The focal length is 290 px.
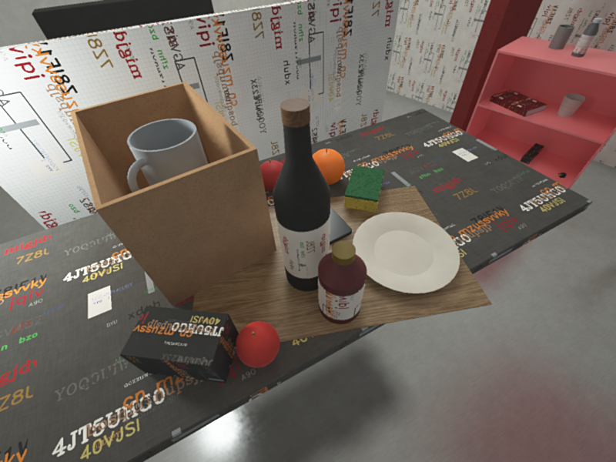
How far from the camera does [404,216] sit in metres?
0.581

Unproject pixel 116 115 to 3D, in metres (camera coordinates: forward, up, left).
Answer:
(0.527, 0.210, 0.347)

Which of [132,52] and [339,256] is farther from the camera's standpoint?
[132,52]

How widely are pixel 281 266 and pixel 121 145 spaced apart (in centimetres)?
38.8

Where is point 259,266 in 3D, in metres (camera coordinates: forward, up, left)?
(0.530, -0.065, 0.089)

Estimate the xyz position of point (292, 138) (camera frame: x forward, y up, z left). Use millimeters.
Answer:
(307, 97, 17)

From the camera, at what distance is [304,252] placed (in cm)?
41.3

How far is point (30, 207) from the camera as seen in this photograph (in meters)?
0.755

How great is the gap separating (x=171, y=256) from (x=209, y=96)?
546 mm

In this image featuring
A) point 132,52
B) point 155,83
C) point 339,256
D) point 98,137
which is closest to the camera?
point 339,256

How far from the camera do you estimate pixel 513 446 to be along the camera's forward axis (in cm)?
106.2

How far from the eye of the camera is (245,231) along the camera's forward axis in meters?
0.474

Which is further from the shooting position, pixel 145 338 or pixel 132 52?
pixel 132 52

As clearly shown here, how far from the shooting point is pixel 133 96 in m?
0.524

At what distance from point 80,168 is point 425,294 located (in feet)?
2.849

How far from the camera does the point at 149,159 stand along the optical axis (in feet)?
1.256

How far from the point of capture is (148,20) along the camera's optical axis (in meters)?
1.564

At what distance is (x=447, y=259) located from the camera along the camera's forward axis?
51.0 cm

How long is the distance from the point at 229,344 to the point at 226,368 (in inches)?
1.25

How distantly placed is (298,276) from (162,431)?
264 mm

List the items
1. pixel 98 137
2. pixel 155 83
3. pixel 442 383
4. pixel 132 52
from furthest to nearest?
1. pixel 442 383
2. pixel 155 83
3. pixel 132 52
4. pixel 98 137

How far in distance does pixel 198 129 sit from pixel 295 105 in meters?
0.413
